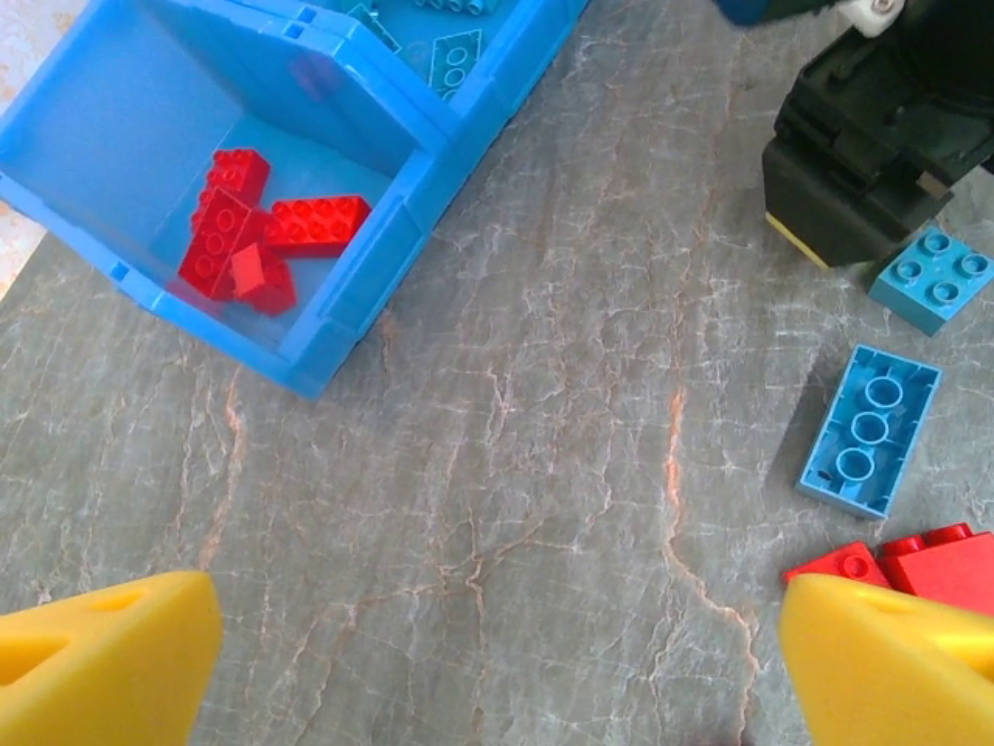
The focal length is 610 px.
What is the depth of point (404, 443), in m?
0.330
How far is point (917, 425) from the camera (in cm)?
23.4
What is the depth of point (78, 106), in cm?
37.2
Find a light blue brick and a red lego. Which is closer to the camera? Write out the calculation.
Light blue brick: pixel (937, 275), depth: about 25.5 cm
Red lego: pixel (308, 229), depth: about 36.8 cm
Depths: 25.5 < 36.8
Closer to the camera: light blue brick
